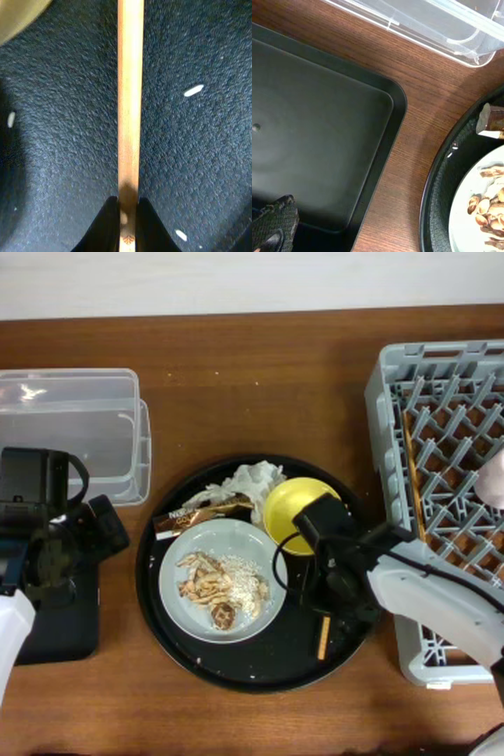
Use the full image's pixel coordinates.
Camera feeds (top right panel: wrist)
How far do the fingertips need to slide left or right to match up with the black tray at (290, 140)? About 4.9 in left.
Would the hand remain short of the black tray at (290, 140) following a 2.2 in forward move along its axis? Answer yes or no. yes
